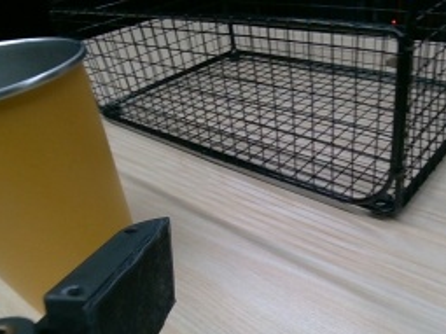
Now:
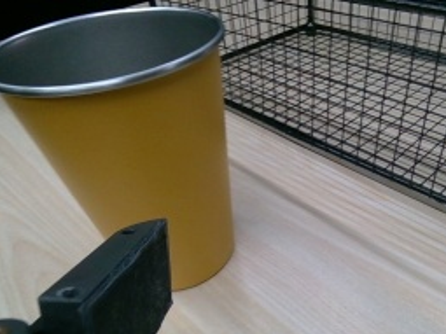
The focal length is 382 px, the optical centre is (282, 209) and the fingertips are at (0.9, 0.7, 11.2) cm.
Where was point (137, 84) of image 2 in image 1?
out of view
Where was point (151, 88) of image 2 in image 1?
[10, 107]
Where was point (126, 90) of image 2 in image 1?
out of view
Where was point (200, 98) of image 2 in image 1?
[70, 116]
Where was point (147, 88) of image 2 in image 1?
[6, 107]
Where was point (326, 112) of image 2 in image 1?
[241, 130]
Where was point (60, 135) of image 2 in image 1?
out of view
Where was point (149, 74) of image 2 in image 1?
[5, 92]
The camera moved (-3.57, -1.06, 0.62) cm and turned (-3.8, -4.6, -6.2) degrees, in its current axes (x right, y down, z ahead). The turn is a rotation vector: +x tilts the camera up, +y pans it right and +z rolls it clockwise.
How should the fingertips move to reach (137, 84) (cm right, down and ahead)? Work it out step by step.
Same point in image 1: out of view, so can't triangulate
Estimated depth ≈ 11.3 cm
Right of the camera = (x - centre x) * depth / focal length = (137 - 282) * 11.3 / 382 = -4.3 cm
Down from the camera = (y - centre y) * depth / focal length = (84 - 209) * 11.3 / 382 = -3.7 cm
From the fingertips = (right, down, depth) - fingertips = (-4.3, -3.7, 11.3) - (0.9, 0.7, 11.2) = (-5.2, -4.4, 0.1) cm
Between the fingers? no
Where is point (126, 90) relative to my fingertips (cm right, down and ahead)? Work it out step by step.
Same point in image 1: out of view, so can't triangulate
Estimated depth ≈ 11.3 cm
Right of the camera = (x - centre x) * depth / focal length = (126 - 282) * 11.3 / 382 = -4.6 cm
Down from the camera = (y - centre y) * depth / focal length = (90 - 209) * 11.3 / 382 = -3.5 cm
From the fingertips = (right, down, depth) - fingertips = (-4.6, -3.5, 11.3) - (0.9, 0.7, 11.2) = (-5.5, -4.2, 0.1) cm
Between the fingers? no
